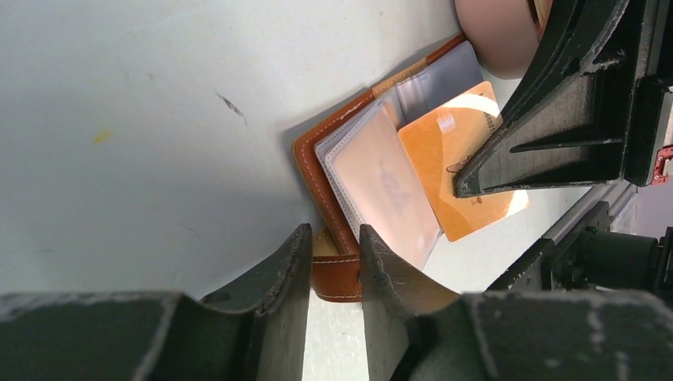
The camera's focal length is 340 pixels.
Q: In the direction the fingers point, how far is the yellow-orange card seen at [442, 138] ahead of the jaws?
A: 5.4 cm
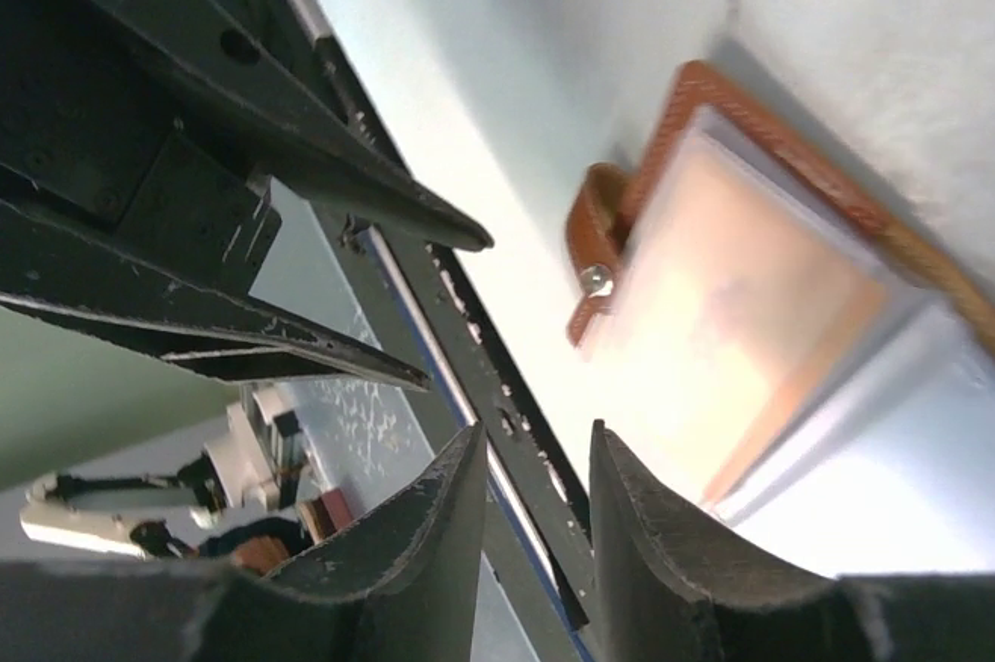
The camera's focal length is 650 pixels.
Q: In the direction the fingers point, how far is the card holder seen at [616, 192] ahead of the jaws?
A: 7.2 cm
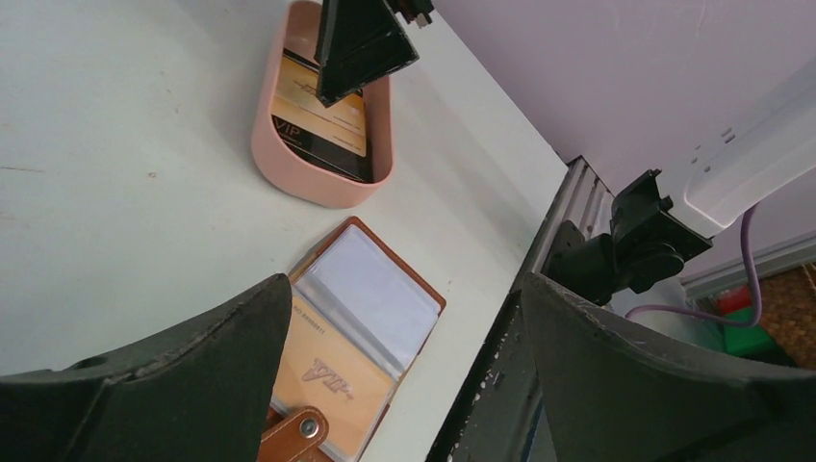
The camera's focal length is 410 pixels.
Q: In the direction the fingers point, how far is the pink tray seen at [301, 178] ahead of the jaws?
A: 12.5 cm
